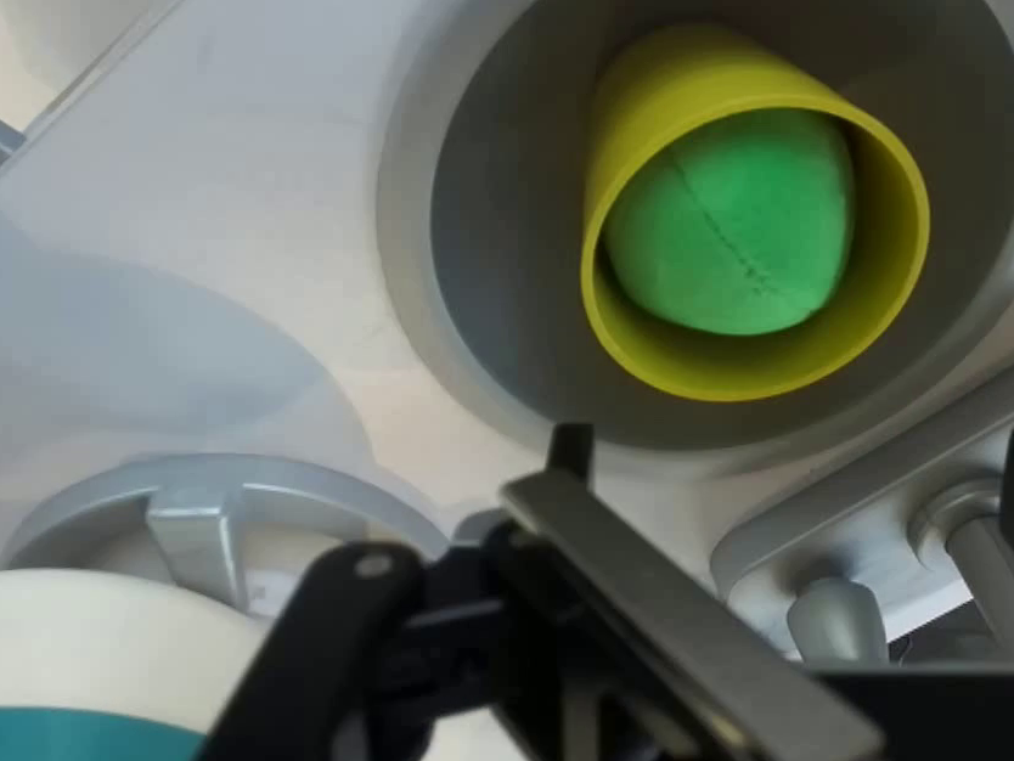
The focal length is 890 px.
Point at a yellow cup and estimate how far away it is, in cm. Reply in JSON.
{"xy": [691, 77], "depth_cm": 17.3}
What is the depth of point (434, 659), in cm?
10.6
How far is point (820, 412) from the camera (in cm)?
25.1
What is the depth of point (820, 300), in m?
0.195
